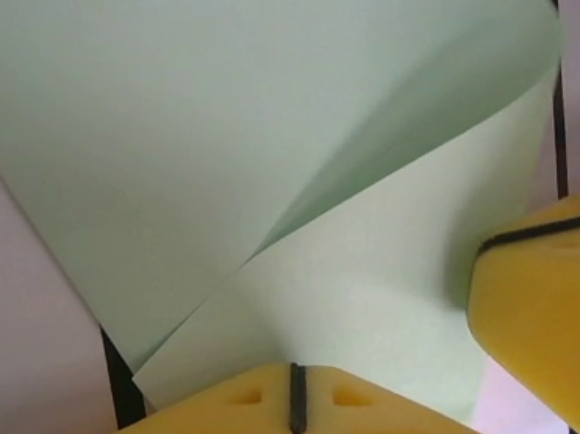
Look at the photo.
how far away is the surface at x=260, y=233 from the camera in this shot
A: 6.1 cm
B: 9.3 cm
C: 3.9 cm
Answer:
B
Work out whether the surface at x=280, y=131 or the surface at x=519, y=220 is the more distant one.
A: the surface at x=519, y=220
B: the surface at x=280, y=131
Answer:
A
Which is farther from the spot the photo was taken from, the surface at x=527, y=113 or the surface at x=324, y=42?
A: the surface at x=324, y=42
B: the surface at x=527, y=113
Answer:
B
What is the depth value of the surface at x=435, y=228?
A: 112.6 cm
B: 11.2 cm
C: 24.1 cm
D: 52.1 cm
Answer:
B
